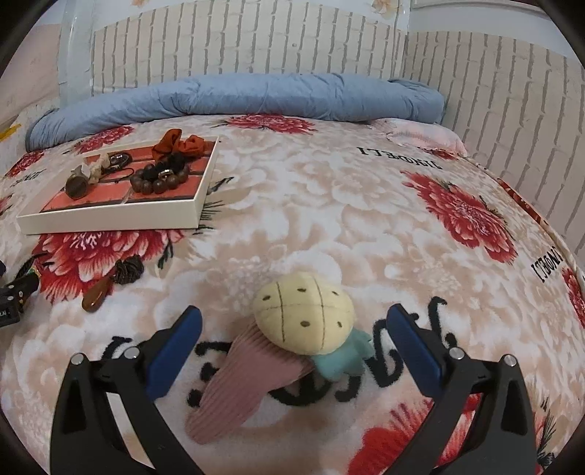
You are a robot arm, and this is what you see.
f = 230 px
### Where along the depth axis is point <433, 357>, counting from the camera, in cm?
Depth: 6.3 centimeters.

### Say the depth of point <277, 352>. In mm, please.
112 millimeters.

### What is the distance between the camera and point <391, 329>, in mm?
Somewhere near 103 millimeters.

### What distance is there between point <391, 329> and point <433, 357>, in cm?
That's roughly 4.0 centimeters.

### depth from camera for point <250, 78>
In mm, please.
Approximately 686 millimeters.

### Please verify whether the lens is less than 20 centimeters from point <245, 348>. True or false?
true

